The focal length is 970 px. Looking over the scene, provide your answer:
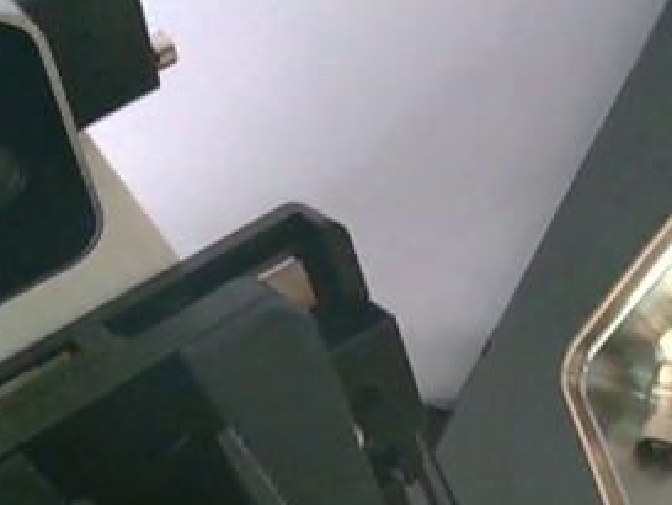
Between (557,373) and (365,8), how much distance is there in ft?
0.866

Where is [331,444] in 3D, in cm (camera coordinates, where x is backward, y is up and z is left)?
(-12.9, -2.6, 0.1)

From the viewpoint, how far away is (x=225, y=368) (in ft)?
0.453

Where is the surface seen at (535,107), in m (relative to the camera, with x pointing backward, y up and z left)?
(-0.681, 0.101, -0.140)

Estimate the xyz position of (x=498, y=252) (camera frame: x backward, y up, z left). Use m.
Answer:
(-0.722, -0.001, -0.122)

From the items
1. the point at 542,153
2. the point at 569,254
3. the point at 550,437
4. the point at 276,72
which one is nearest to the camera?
the point at 550,437

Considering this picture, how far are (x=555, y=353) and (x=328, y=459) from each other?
473 millimetres

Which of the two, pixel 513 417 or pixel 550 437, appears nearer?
pixel 550 437

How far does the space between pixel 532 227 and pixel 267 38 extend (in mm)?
240

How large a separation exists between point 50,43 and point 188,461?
6.6 centimetres

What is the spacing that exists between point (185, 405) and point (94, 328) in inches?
0.86

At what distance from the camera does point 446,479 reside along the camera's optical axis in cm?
65.7

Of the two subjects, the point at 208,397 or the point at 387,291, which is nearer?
the point at 208,397

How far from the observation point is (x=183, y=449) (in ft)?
0.483

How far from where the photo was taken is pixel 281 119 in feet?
2.154

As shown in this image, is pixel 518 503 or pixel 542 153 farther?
pixel 542 153

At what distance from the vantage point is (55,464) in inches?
5.36

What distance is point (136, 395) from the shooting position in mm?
140

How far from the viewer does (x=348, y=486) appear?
0.407ft

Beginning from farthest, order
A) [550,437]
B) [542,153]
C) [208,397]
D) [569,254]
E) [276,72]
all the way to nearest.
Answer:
[542,153] → [276,72] → [569,254] → [550,437] → [208,397]

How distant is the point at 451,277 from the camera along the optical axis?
72.4cm

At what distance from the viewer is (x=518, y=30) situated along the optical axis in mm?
658

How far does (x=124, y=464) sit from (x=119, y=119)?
51.9 centimetres
